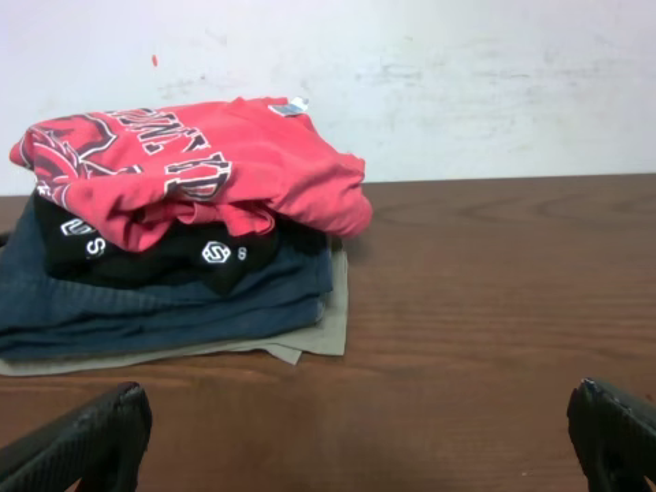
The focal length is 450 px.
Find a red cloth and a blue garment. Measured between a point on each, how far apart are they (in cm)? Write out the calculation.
Red cloth: pixel (208, 161), depth ≈ 30.7 cm
Blue garment: pixel (37, 316), depth ≈ 28.3 cm
Difference across the image ≈ 14.6 cm
Depth difference = 30.7 − 28.3 = 2.4 cm
Distance = √(difference across the image² + depth difference²) = √(14.6² + 2.4²) = 14.8 cm
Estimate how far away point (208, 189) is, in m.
0.295
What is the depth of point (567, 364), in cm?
32.7
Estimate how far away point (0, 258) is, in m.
0.305
